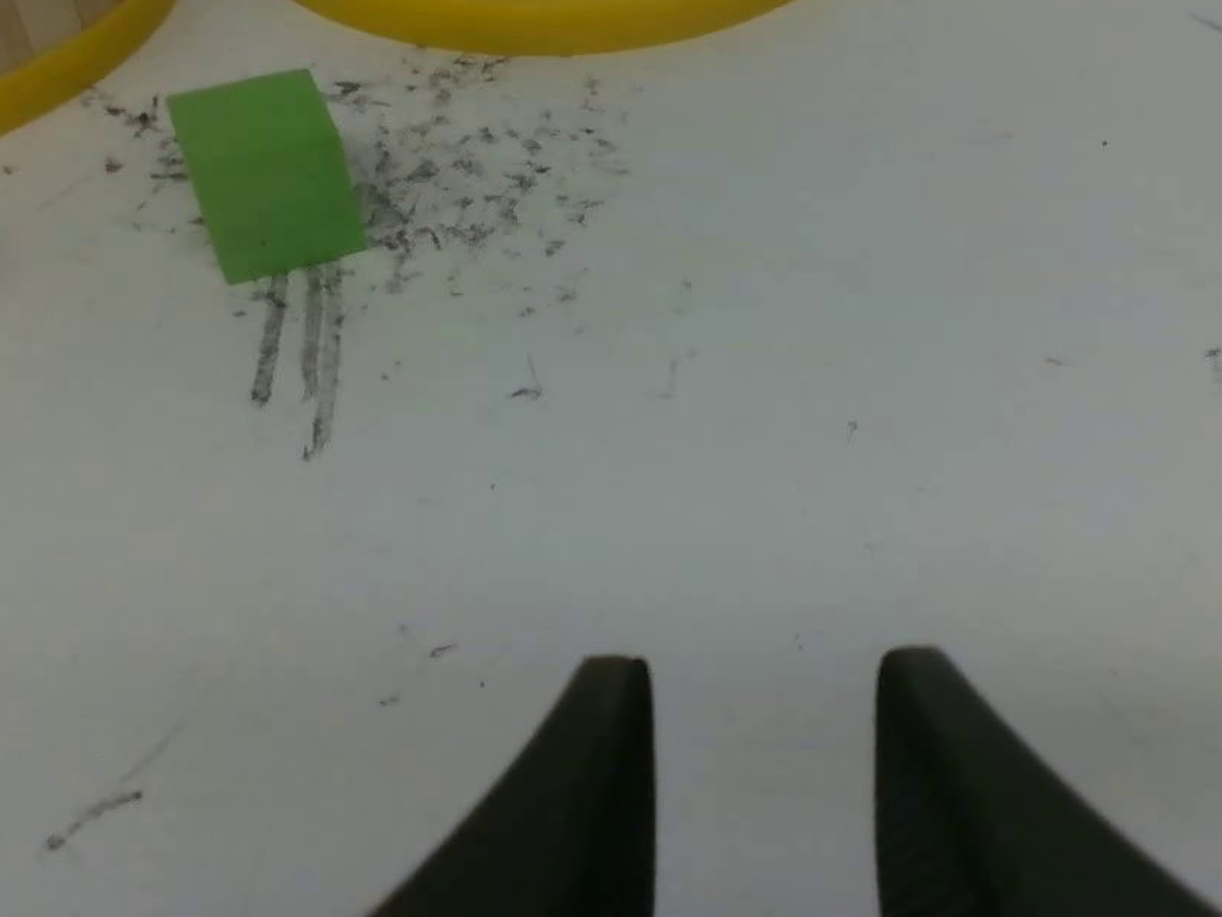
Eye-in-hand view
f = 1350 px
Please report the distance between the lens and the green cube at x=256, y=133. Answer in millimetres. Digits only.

319

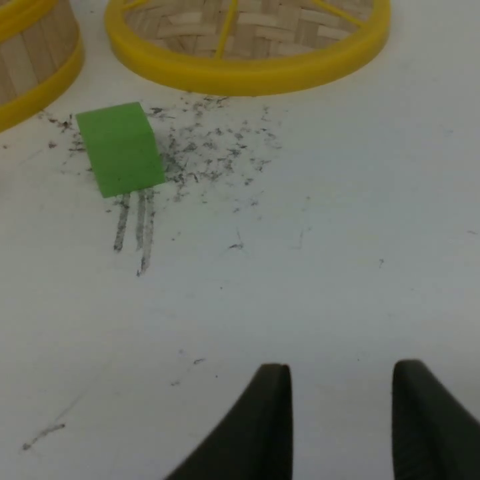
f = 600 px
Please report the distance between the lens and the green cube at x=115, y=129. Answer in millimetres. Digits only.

321

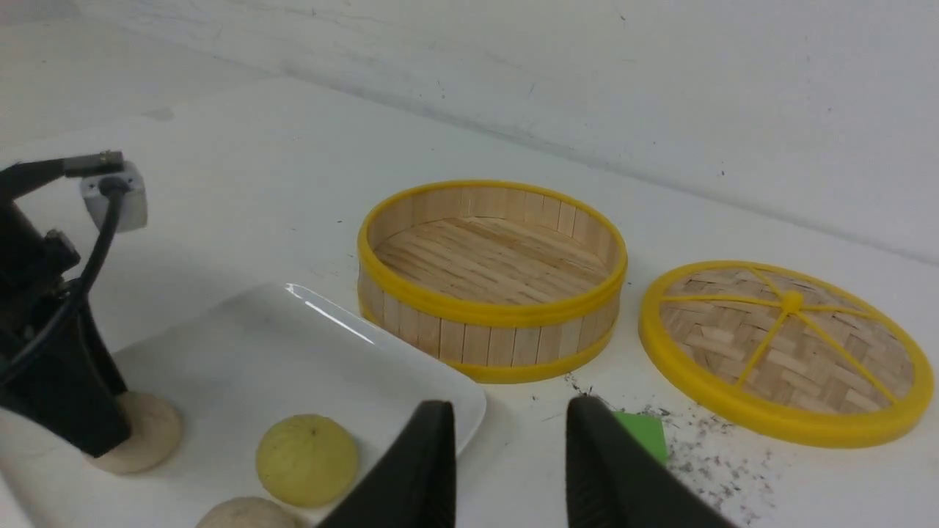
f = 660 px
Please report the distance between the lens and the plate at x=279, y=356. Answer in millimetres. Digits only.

490

